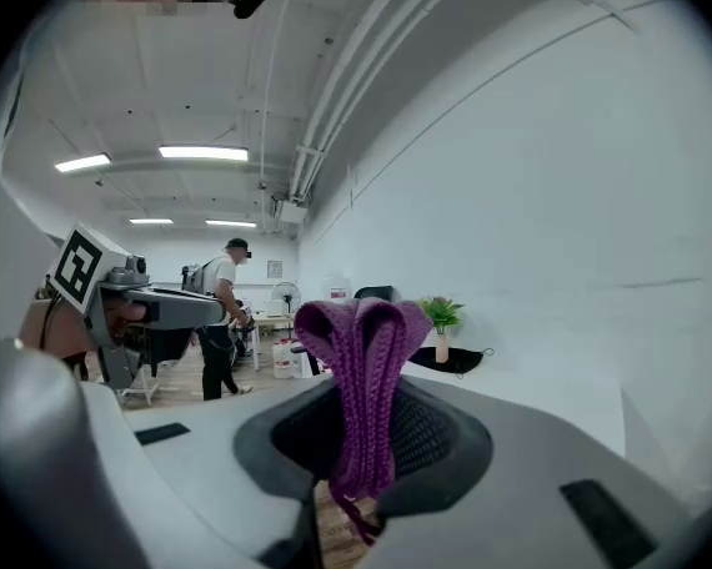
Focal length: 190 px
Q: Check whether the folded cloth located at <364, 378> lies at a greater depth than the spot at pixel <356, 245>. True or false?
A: false
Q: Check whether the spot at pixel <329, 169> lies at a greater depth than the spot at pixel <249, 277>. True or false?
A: false
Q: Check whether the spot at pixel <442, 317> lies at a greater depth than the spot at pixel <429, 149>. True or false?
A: false
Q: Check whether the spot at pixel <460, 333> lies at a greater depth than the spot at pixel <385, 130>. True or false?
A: false
